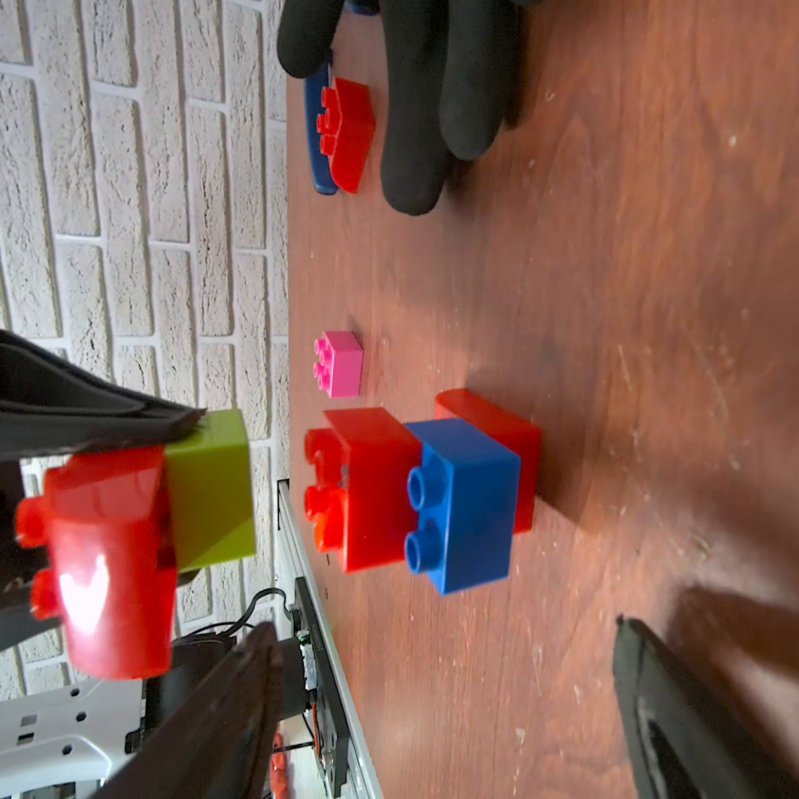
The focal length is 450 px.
If something is placed just right of the lime green brick near (x=212, y=485) in the picture, is it on the side of the lime green brick near (x=212, y=485) that faces the blue brick near (x=463, y=505)?

yes

If this photo were rotated 180 degrees, would the lime green brick near (x=212, y=485) end up right of centre?

yes

